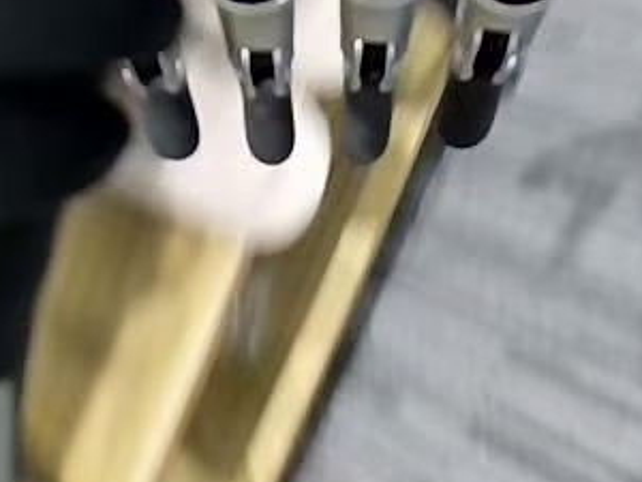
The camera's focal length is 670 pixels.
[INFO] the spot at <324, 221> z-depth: 62 centimetres.
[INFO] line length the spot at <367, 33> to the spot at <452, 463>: 58 centimetres.
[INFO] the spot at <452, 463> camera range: 65 centimetres.
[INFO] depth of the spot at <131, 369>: 47 centimetres.
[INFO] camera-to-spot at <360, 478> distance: 69 centimetres.
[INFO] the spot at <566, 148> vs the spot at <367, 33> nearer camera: The spot at <367, 33>.
